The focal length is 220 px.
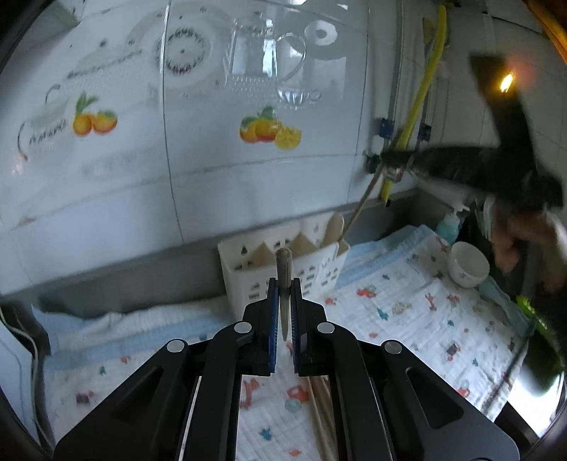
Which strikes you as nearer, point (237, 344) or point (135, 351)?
point (237, 344)

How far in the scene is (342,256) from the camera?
32.9 cm

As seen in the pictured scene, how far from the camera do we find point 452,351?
0.261 metres

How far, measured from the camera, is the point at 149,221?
26.3 cm

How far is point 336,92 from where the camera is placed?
11.93 inches

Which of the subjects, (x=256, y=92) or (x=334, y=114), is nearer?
(x=256, y=92)

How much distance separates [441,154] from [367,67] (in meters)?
0.304

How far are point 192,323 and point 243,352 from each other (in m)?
0.288

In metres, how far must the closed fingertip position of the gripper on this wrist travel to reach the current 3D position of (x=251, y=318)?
0.044

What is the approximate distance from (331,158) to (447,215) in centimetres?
37.3

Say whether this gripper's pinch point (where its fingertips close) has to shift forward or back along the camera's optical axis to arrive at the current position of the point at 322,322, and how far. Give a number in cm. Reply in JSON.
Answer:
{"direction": "back", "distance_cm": 4.5}

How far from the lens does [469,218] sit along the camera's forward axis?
1.505ft

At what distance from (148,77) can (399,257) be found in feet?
1.938

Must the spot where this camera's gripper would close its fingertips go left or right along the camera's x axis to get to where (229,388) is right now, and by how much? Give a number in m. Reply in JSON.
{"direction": "left", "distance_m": 0.016}

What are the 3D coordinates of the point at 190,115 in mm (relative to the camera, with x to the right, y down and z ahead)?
(-117, -140, 223)

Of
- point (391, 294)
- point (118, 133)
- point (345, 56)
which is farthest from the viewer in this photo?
point (391, 294)

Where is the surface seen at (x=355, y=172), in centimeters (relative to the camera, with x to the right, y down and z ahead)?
(14.2, -11.7, 41.9)

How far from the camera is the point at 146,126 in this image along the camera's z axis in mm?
201

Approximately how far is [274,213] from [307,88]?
0.212 metres

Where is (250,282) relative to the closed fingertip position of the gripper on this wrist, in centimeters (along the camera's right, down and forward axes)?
(-4.1, 2.5, 11.3)

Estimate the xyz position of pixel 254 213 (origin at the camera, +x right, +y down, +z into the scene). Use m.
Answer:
(-0.049, -0.026, 0.349)

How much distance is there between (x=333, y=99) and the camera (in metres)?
0.308

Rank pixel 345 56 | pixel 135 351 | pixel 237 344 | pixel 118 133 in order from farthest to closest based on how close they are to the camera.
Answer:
pixel 345 56, pixel 135 351, pixel 118 133, pixel 237 344

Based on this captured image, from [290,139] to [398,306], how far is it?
13.99 inches

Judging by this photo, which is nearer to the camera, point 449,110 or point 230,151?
point 230,151

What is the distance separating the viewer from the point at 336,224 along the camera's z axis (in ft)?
1.137

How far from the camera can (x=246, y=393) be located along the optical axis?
228 millimetres
